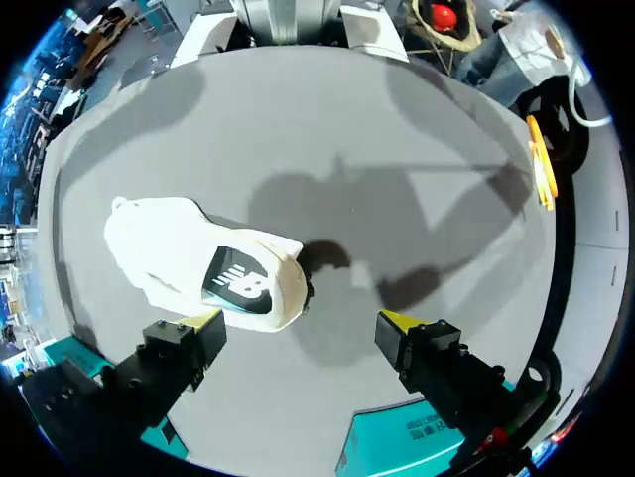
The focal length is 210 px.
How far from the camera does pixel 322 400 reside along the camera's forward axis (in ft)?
0.854

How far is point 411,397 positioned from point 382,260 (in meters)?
0.279

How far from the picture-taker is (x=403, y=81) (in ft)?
0.808

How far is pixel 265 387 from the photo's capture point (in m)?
0.256

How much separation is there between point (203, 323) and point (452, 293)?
0.328 metres

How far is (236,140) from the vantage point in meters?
0.240

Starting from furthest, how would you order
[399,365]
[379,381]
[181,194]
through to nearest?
[379,381] > [181,194] > [399,365]

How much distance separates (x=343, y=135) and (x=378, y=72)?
0.478ft

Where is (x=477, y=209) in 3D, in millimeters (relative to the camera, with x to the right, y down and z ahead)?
(272, -47, 262)

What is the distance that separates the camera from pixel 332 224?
252 mm

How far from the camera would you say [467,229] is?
0.262 metres

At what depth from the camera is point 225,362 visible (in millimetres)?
252

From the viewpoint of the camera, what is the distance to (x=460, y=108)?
254 mm

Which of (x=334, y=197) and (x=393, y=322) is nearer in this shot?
(x=393, y=322)

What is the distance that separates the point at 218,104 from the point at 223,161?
9.4 centimetres

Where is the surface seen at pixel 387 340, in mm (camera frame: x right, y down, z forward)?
(39, 52, 94)

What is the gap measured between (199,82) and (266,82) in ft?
0.376

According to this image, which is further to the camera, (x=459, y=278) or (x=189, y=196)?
(x=459, y=278)

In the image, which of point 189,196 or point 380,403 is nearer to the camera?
point 189,196

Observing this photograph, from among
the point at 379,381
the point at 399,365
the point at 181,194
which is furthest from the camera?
the point at 379,381

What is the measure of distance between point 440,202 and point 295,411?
39.9 centimetres

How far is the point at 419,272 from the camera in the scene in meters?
0.260

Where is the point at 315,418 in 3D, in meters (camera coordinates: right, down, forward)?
(0.006, 0.310, 0.261)
